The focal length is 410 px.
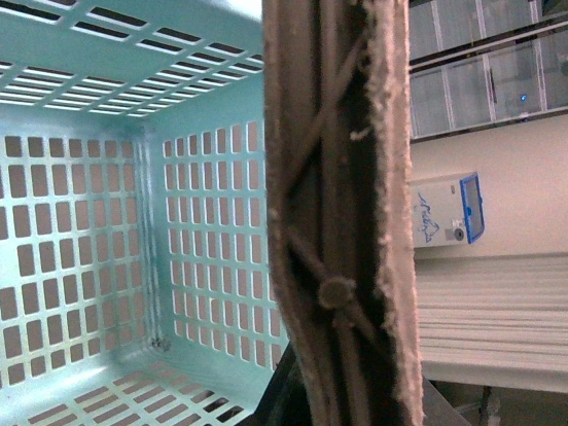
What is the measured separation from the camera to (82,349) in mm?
325

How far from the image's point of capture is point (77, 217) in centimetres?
32.1

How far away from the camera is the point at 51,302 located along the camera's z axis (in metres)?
0.31

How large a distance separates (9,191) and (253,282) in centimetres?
18.0

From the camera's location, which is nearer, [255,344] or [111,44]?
[111,44]

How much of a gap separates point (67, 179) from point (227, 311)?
0.518 ft

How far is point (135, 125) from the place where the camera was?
34.8 centimetres

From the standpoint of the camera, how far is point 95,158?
330 millimetres

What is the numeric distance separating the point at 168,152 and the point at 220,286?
0.386ft

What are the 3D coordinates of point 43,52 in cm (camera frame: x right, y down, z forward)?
(-11.7, -7.8, 20.5)

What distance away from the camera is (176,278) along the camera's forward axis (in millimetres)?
354

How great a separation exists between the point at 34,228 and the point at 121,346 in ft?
0.40

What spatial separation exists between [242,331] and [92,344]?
126 millimetres

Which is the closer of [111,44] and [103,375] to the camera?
[111,44]

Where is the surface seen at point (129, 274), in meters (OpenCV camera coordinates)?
(-0.134, 0.053, 0.356)

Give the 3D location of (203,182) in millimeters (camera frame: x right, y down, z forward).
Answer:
(-63, -23, 324)

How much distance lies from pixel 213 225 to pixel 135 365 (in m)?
0.14

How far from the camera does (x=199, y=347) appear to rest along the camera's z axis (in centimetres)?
34.4

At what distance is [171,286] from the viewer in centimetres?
35.8

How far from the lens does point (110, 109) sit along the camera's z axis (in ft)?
1.05
